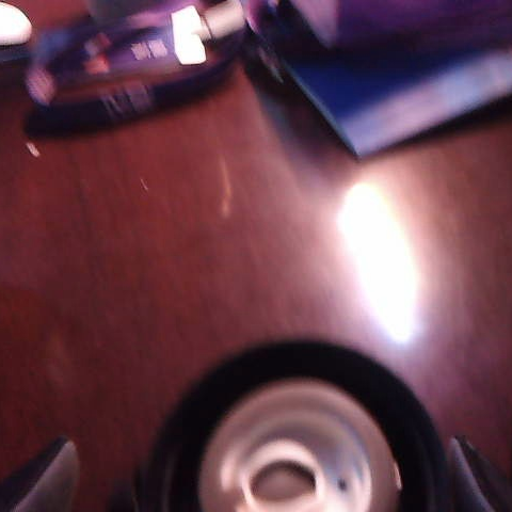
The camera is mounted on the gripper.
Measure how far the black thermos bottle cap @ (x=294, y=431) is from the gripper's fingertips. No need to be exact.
1 centimeter in a straight line.

